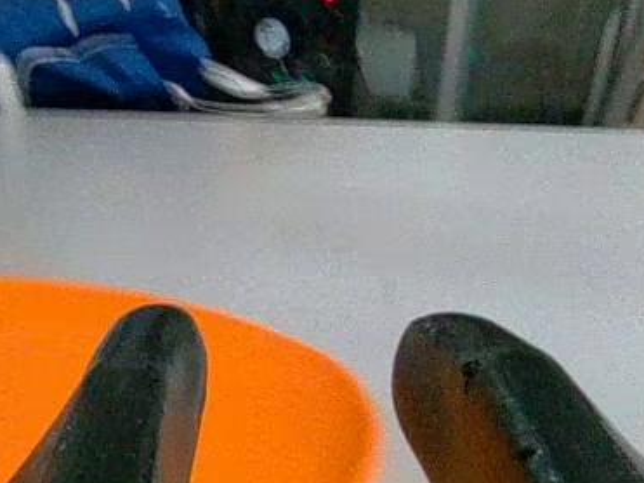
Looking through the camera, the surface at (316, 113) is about 828 mm away.
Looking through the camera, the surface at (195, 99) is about 833 mm away.
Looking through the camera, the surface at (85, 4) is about 799 mm away.
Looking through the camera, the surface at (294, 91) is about 847 mm away.
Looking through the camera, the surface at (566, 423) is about 71 mm away.
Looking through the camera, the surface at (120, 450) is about 63 mm away.
